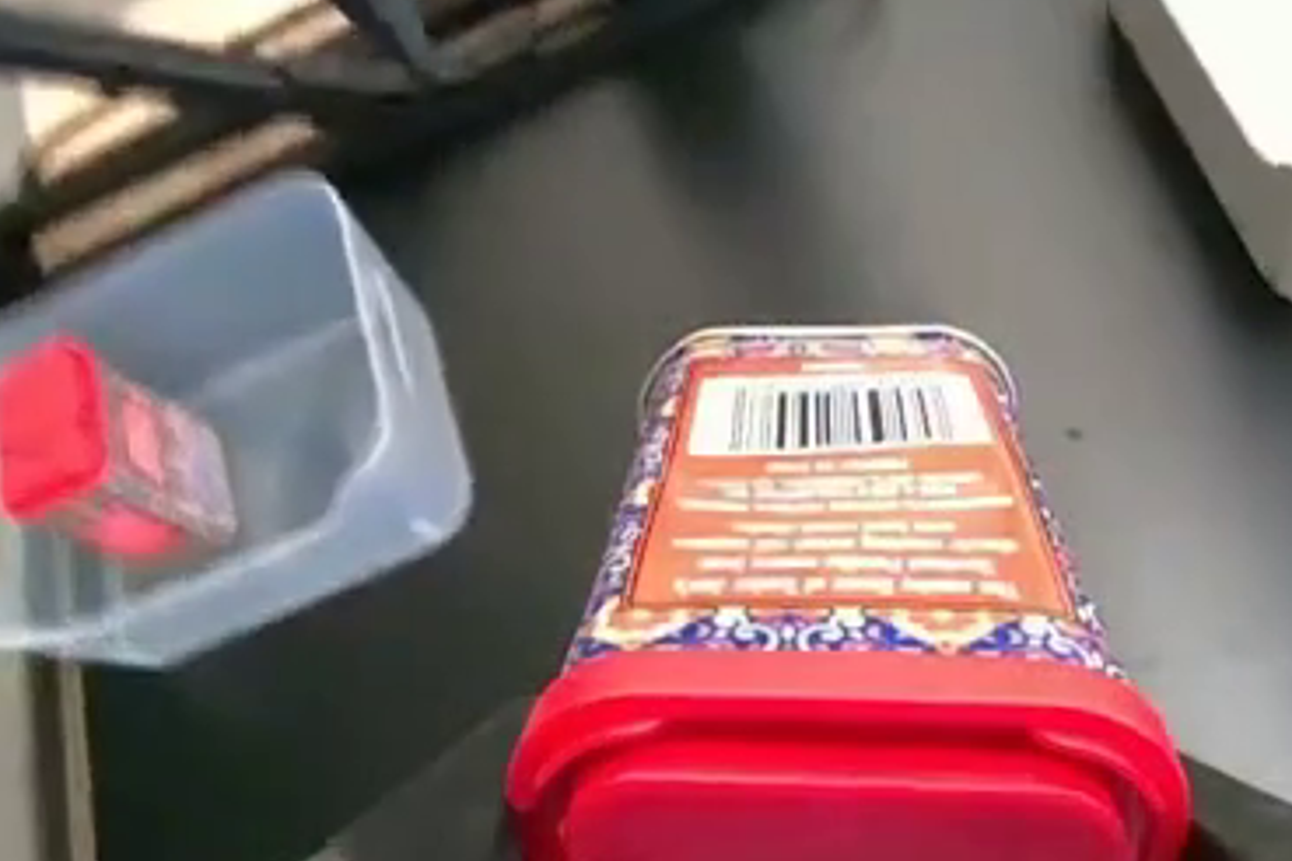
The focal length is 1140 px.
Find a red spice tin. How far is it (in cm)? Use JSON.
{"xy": [838, 729], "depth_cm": 7.5}
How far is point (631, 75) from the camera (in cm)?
53.5
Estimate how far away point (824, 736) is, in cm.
7.6
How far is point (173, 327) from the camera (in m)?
0.504
